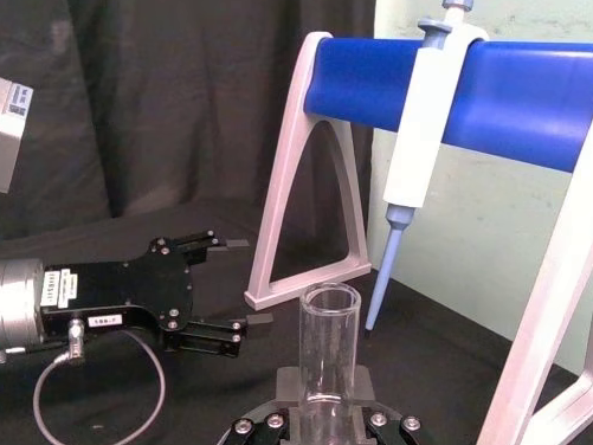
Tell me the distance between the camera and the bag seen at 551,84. This photo doesn't show any bag.
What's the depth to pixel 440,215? 84.7 cm from the camera.
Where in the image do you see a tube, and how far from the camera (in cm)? 328,348, 13.6 cm
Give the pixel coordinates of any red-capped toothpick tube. I can't see the red-capped toothpick tube here.
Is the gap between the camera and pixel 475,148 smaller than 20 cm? No.
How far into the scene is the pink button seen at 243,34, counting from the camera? I can't spot any pink button.
